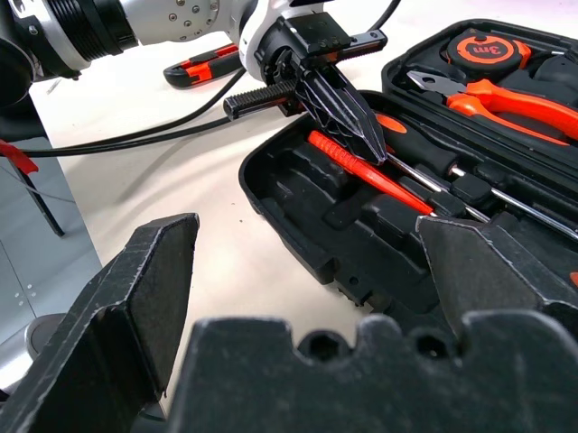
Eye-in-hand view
Q1. How far off is point [553, 118] from whoever took this picture?
A1. 10 inches.

Q2. Compute the depth of the red tester pen in camera coordinates.
A2. 9 inches.

